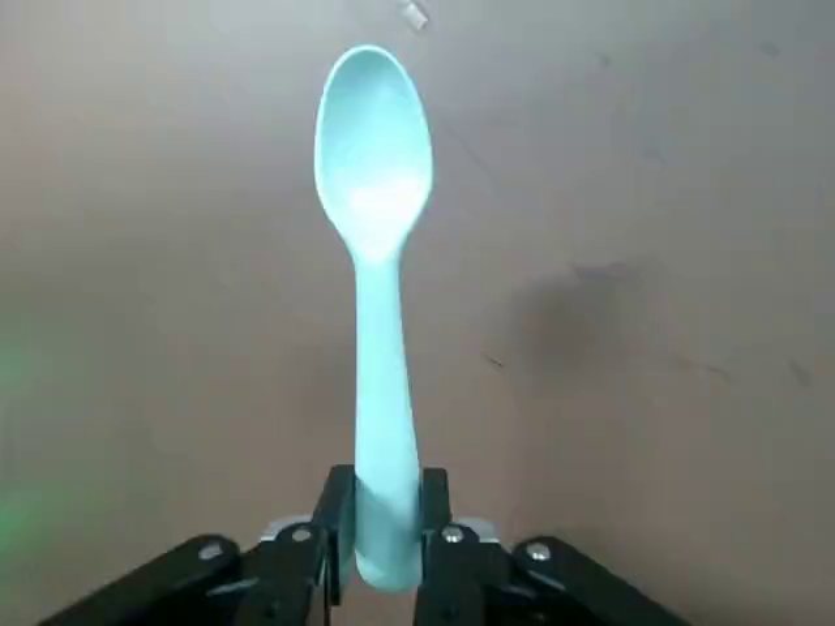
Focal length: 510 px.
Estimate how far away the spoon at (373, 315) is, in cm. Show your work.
Physical size ≈ 14.8 cm
Edge pixels: (373, 46), (373, 586)
Size in pixels = 586 − 46 = 540 px
Distance = focal length × physical size ÷ size in pixels = 510 × 14.8 ÷ 540 = 14.0 cm
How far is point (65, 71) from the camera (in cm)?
29.8
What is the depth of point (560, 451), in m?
0.220
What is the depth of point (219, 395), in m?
0.284
